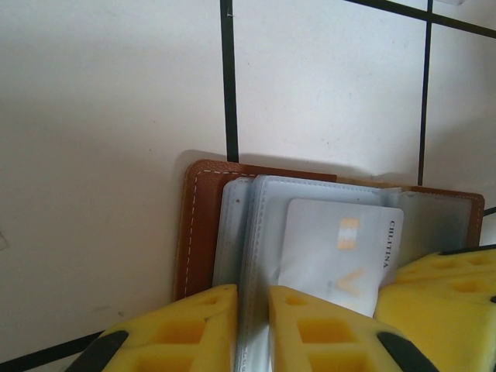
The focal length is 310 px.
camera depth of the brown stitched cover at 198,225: 8.5 centimeters
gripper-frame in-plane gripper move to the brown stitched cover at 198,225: Left by 1.5 centimeters and up by 2.5 centimeters
